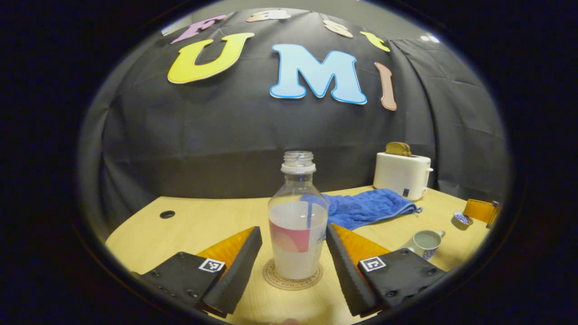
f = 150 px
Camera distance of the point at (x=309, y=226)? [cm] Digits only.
11.2
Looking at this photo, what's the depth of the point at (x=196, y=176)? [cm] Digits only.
41.0
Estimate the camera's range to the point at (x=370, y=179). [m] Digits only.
0.539
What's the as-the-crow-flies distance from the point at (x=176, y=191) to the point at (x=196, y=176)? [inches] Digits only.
4.9
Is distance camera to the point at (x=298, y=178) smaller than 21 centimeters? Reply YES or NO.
YES.
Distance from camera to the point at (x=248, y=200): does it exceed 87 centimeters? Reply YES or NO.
NO.
